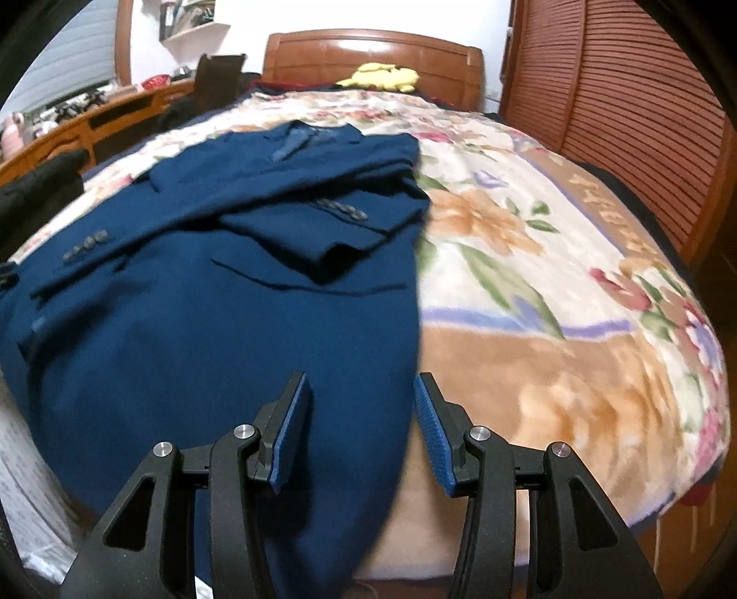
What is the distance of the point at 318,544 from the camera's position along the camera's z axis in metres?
0.077

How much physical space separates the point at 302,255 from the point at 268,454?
128 millimetres

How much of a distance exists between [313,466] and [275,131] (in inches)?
24.17

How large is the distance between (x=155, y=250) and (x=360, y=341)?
0.557 feet

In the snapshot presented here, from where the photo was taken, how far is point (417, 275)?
0.656 ft

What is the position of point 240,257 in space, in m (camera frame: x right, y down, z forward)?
(-0.080, -0.033, 0.177)

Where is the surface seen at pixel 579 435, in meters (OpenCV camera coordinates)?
(0.119, 0.070, 0.107)

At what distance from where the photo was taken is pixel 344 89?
1.301m

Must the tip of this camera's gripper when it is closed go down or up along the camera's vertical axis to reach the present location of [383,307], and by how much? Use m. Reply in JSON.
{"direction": "up", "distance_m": 0.036}

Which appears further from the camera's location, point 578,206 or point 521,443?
point 578,206

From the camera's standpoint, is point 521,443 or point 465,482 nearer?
point 465,482

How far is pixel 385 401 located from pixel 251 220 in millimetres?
167

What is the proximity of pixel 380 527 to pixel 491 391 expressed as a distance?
8.6 cm

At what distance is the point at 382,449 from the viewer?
10.5 centimetres

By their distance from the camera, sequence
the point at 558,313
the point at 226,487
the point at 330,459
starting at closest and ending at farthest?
the point at 226,487 < the point at 330,459 < the point at 558,313

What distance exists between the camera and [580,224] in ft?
1.050

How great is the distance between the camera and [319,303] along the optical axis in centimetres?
16.3

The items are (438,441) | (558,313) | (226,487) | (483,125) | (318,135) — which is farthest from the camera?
(483,125)

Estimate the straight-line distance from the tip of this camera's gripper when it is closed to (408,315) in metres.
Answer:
0.049

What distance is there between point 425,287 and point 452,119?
1176 millimetres

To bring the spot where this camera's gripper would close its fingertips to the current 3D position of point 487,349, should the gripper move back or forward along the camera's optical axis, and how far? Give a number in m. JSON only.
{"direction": "forward", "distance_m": 0.021}

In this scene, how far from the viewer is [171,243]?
17.7 cm

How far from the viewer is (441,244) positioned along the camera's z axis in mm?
238

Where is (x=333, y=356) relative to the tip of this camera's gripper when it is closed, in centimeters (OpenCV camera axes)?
(-1.4, -1.2, 0.7)

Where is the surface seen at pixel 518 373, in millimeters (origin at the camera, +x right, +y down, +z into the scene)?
(90, 38, 139)

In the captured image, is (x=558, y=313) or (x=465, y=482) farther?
(x=558, y=313)

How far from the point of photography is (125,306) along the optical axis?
13.6 centimetres
